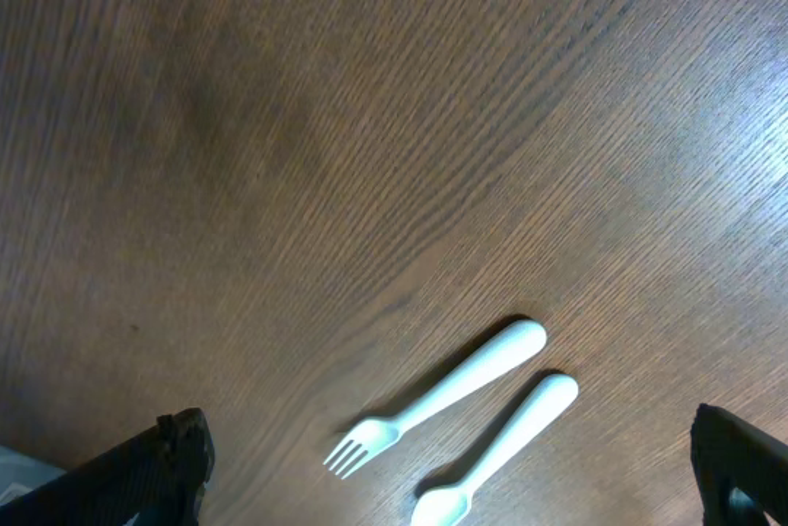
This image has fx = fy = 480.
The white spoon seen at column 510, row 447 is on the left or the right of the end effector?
Right
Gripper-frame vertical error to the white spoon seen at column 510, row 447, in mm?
Down: 145 millimeters
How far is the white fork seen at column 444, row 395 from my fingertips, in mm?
About 173 millimeters
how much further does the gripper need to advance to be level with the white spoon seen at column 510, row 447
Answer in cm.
About 13.7 centimeters
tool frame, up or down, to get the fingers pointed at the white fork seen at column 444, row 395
Down
